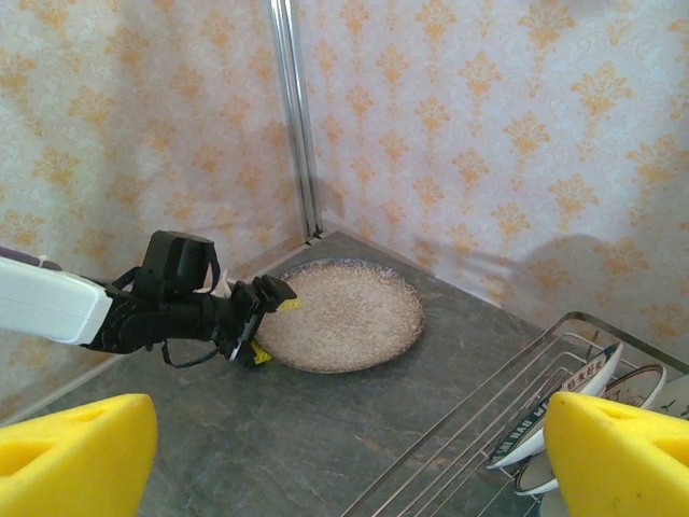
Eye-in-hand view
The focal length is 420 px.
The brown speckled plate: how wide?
Approx. 21.4 cm.
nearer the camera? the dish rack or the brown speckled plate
The dish rack.
